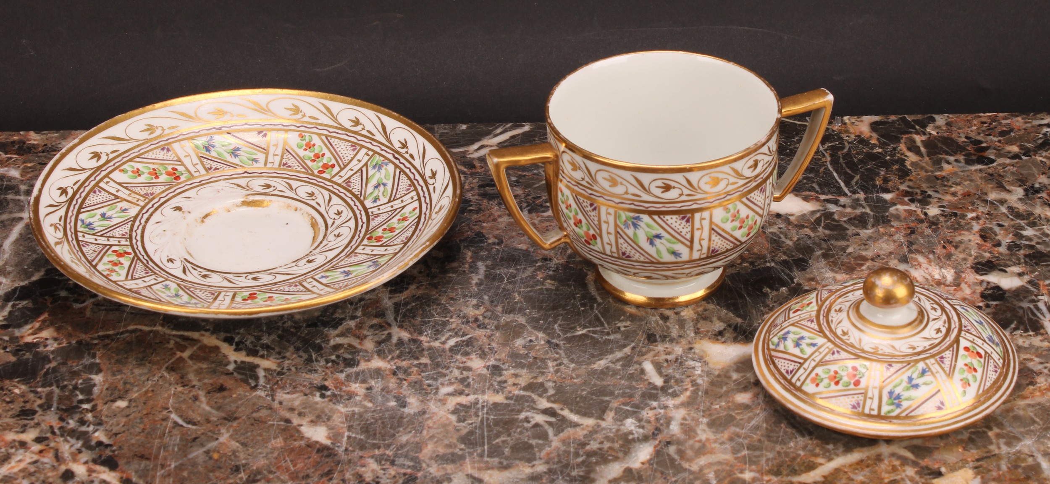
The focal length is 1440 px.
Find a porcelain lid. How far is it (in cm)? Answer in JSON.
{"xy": [885, 358], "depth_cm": 52.8}
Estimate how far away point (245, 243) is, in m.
0.639
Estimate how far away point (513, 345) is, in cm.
59.8
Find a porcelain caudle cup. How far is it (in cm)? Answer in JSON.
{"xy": [660, 168], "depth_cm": 54.2}
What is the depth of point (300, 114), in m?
0.693
